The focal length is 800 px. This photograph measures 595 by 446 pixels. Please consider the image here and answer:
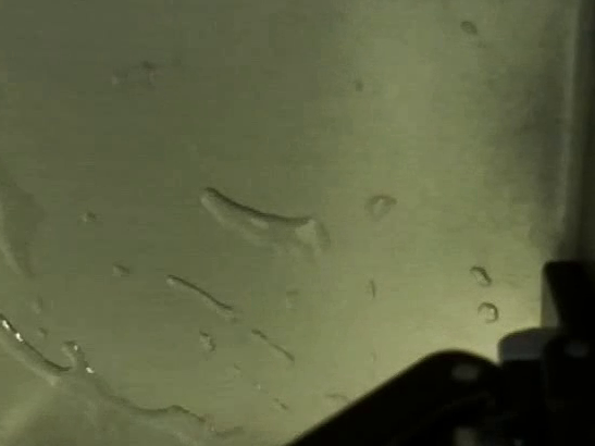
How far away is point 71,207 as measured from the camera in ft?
0.703

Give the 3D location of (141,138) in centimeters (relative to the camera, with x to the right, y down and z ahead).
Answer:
(-3.5, -2.0, 19.7)

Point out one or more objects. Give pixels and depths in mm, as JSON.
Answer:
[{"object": "baking tray", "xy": [183, 38], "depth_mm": 180}]

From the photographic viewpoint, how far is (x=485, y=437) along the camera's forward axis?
11.6cm

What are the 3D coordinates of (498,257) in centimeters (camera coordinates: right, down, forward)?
(4.6, 0.8, 17.7)

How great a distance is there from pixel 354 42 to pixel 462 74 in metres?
0.024

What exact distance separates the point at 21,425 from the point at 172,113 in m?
0.123

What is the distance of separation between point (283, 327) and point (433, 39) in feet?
0.285

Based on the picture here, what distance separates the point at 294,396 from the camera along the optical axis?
21.9cm

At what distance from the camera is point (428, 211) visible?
179 mm

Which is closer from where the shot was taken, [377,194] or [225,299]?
[377,194]

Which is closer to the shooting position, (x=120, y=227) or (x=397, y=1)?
(x=397, y=1)

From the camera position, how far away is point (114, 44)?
187 mm

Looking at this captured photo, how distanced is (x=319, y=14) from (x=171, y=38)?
0.035 meters

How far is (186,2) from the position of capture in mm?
175

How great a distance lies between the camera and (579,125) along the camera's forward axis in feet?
0.510

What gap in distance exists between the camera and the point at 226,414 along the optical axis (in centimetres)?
23.1

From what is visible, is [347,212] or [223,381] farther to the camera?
[223,381]
